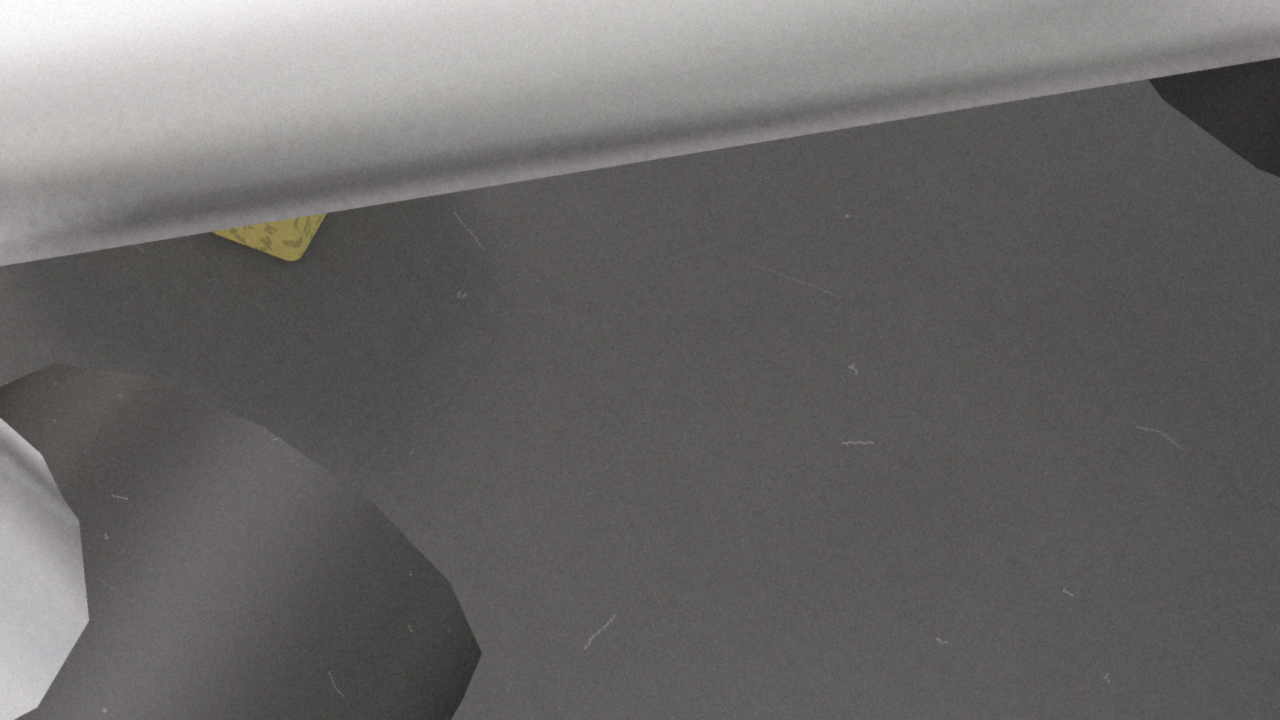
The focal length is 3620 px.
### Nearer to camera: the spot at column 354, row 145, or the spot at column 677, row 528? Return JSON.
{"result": "spot at column 354, row 145"}

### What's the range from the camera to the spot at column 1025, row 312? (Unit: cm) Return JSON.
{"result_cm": 82.7}

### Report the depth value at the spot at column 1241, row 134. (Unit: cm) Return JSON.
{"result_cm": 61.1}

